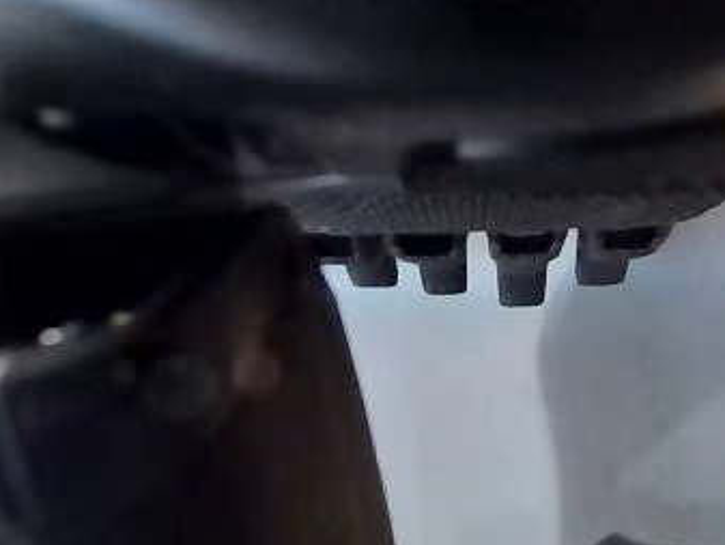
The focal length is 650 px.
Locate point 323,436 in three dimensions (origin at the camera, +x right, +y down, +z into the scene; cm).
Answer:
(-0.3, 1.5, 5.8)

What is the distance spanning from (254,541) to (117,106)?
0.113ft

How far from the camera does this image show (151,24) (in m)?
0.04

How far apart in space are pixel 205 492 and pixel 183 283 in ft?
0.05

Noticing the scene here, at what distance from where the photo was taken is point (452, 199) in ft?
0.17

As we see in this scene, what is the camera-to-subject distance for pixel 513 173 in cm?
4.5

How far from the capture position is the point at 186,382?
0.05 meters

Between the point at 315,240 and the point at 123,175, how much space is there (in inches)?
1.62

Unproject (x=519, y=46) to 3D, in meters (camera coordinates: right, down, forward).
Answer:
(0.010, -0.014, 0.041)

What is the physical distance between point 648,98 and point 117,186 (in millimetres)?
37

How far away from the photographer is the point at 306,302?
5.6 cm

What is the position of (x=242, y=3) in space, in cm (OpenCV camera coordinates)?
(-0.7, -1.6, 4.2)

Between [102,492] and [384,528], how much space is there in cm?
3.0

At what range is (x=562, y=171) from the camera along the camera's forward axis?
0.148 feet

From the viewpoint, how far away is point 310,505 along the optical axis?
0.184 feet

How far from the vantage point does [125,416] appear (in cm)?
4.7

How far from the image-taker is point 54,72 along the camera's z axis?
0.04 metres

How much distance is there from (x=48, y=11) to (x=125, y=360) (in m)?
0.02
